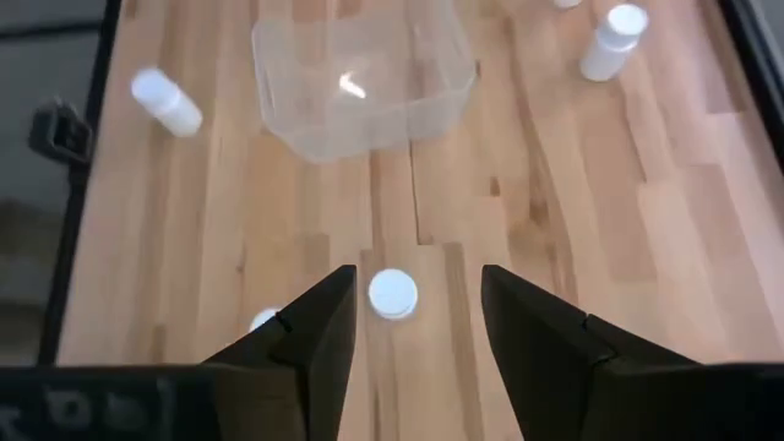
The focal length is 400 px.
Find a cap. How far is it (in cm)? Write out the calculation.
Pixel: (393, 294)
Opposite edges: (393, 268), (393, 319)
Apparent size = 319 - 268 = 51 px
Physical size ≈ 3.9 cm
Depth = focal length · physical size / apparent size = 400 · 3.9 / 51 = 30.6 cm
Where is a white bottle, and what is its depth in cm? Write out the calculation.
Pixel: (619, 32)
Opposite edges: (597, 31), (629, 53)
Apparent size = √((629 - 597)² + (53 - 31)²) = 39 px
Physical size ≈ 3.8 cm
Depth = focal length · physical size / apparent size = 400 · 3.8 / 39 = 39.0 cm
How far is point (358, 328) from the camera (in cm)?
37.7
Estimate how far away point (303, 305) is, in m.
0.08
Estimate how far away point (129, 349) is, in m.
0.39
